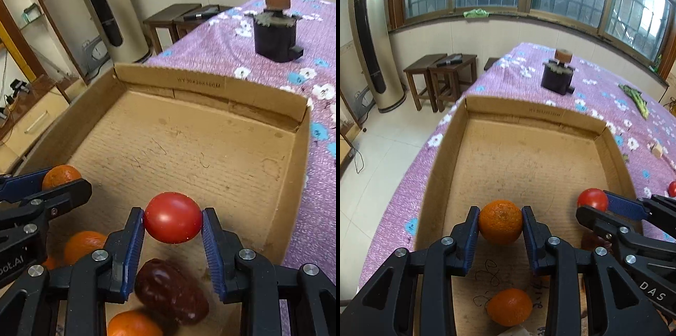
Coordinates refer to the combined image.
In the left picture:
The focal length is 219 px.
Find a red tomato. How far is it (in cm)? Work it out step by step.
Position in the image: (173, 217)
Edge pixels: (143, 217), (202, 217)
Size in pixels = 202 - 143 = 59 px
Physical size ≈ 3.1 cm
Distance from the camera = focal length · physical size / size in pixels = 219 · 3.1 / 59 = 11.5 cm
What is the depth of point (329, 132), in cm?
16.2
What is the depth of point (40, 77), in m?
1.553
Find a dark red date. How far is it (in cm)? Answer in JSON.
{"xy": [171, 291], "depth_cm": 10.1}
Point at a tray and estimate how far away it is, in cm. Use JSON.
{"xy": [304, 140], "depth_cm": 13.6}
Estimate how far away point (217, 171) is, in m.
0.166
